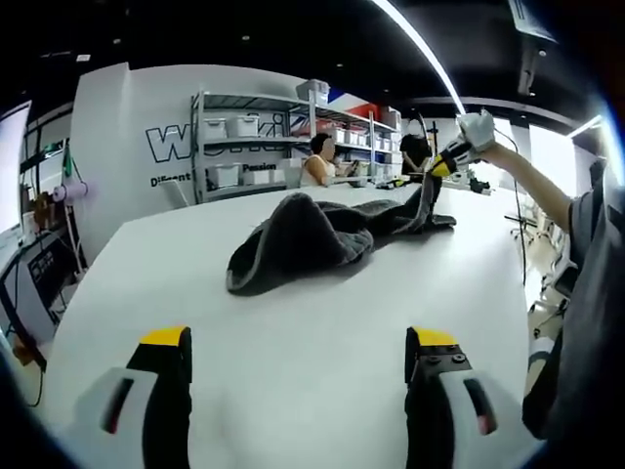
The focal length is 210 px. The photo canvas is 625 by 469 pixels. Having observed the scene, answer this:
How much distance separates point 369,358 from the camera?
5.65 inches

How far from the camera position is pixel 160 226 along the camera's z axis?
0.577m

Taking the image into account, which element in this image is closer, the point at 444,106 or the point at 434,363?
the point at 434,363

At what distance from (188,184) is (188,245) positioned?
2301 mm

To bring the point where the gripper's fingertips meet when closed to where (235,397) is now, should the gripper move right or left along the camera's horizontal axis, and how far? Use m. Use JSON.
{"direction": "left", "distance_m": 0.050}

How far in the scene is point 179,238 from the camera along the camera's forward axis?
44.7cm

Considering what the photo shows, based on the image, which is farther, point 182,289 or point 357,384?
point 182,289

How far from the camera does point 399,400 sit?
9.9 centimetres

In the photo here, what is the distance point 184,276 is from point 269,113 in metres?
3.097

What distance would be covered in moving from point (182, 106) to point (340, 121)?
9.322 ft

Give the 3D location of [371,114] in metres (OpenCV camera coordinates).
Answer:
(1.255, -2.347, 3.419)

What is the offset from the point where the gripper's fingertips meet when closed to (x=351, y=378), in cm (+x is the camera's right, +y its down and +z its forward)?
(3.6, 5.9, 0.2)

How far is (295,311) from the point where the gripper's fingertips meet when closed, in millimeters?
92

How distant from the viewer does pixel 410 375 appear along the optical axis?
70 millimetres

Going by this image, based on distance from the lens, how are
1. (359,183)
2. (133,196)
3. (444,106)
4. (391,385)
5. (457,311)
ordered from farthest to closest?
1. (444,106)
2. (133,196)
3. (359,183)
4. (457,311)
5. (391,385)

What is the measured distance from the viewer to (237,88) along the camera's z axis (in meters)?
2.270

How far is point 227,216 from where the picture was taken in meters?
0.637

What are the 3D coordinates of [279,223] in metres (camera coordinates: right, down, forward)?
(-0.033, -0.014, 0.245)

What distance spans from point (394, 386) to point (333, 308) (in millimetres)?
111

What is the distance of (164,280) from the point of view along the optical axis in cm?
26.0

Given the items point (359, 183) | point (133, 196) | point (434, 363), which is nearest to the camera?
point (434, 363)

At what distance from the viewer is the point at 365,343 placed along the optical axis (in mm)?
160

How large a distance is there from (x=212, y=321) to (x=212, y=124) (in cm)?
221.2

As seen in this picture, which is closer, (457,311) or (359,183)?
(457,311)

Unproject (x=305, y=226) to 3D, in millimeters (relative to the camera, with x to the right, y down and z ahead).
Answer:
(-3, -10, 255)

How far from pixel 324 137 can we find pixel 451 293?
2042 mm

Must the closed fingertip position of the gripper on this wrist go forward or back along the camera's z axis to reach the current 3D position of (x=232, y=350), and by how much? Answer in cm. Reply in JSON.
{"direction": "forward", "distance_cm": 3.0}
